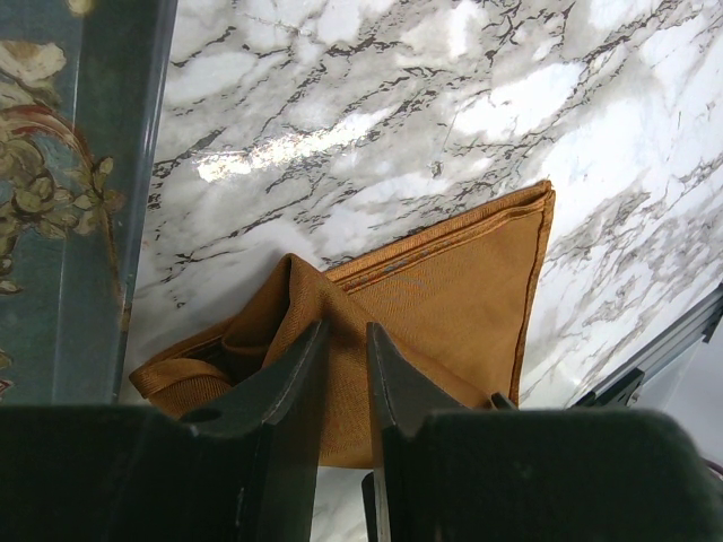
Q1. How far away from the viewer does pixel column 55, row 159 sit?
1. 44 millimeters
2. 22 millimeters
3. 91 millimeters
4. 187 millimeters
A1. 3

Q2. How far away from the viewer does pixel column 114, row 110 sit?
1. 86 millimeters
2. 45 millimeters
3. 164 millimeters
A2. 1

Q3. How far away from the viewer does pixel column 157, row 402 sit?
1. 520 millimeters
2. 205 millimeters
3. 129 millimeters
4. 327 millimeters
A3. 3

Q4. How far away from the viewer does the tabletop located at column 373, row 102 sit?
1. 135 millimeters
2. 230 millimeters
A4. 1

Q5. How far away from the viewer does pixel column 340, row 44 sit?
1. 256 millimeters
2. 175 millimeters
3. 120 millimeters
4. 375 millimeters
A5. 3

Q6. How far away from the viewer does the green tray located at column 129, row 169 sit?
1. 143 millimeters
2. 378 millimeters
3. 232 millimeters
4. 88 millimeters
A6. 4

